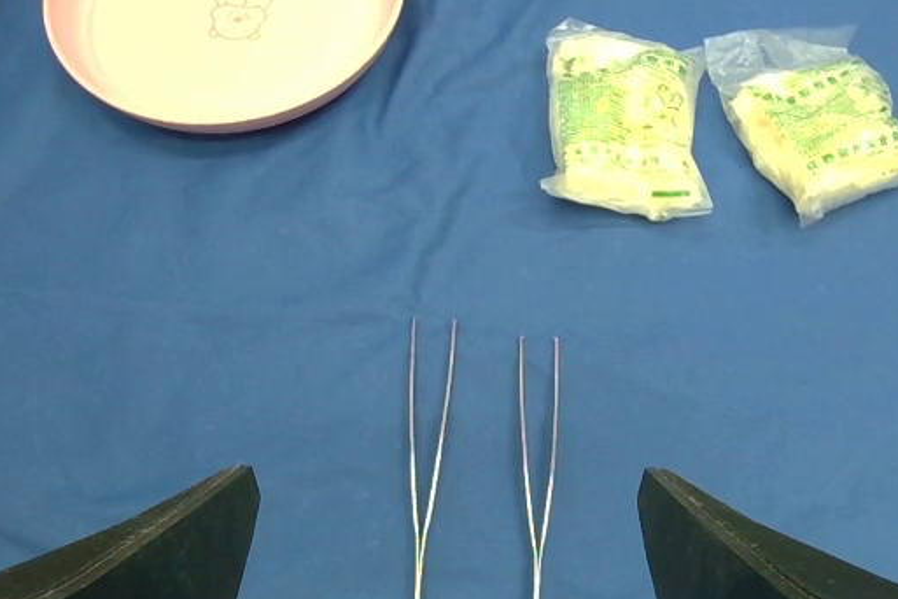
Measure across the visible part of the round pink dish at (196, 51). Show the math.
Real size ≈ 17.9 cm
Opposite edges: (55, 52), (378, 52)
Size in the image = 378 - 55 = 323 px
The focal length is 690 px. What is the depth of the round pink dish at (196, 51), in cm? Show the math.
Distance from the camera = focal length * real size / size in the image = 690 * 17.9 / 323 = 38.2 cm
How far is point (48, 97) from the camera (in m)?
0.387
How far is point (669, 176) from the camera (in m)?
0.340
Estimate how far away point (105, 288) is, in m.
0.344
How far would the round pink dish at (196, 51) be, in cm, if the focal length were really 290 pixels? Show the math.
Distance from the camera = focal length * real size / size in the image = 290 * 17.9 / 323 = 16.1 cm
